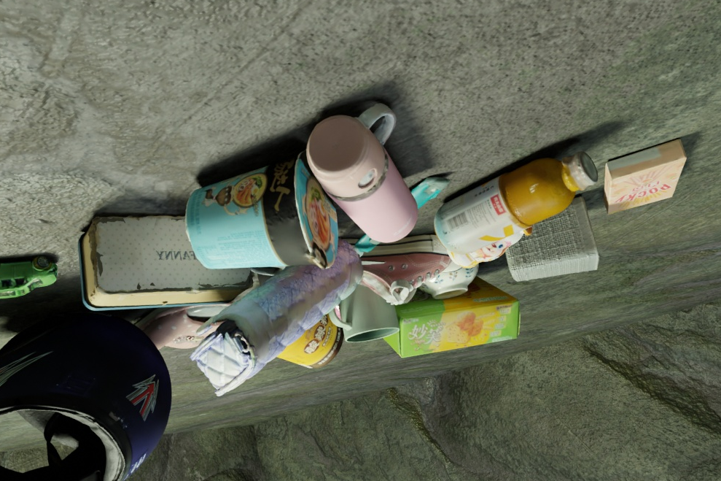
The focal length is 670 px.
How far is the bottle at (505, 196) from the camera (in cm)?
76.0
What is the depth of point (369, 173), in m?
0.597
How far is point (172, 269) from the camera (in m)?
0.668
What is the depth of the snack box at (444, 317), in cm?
111.3
